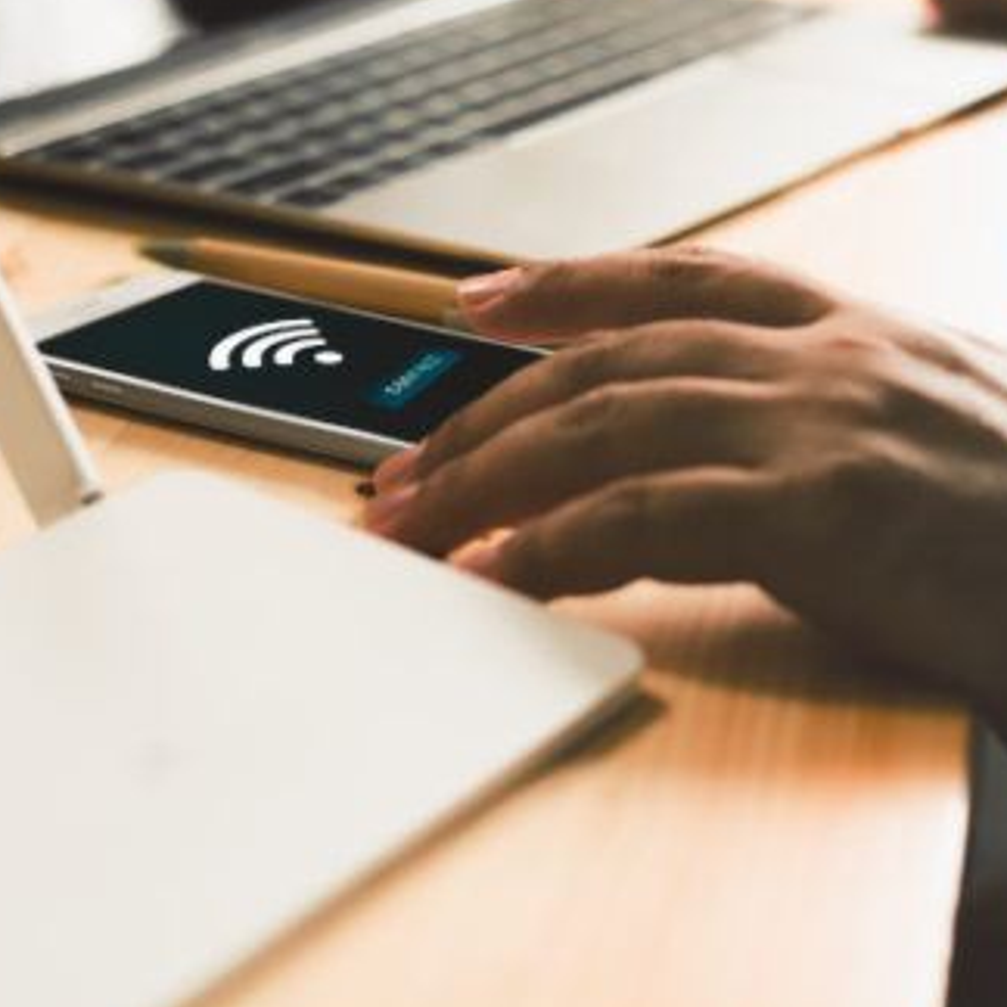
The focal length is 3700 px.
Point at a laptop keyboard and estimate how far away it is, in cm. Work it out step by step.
Location: (424, 91)
Opposite edges: (38, 160), (797, 10)
Apparent size = sqrt((797 - 38)**2 + (160 - 10)**2) = 774 px
Real size ~ 22.0 cm
Depth = focal length * real size / apparent size = 3700 * 22.0 / 774 = 105.2 cm
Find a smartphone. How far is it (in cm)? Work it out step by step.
Location: (268, 362)
Opposite edges: (38, 337), (536, 362)
Apparent size = sqrt((536 - 38)**2 + (362 - 337)**2) = 499 px
Real size ~ 11.2 cm
Depth = focal length * real size / apparent size = 3700 * 11.2 / 499 = 83.0 cm
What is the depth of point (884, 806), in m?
0.677
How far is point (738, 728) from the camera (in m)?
0.702
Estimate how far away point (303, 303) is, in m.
0.870
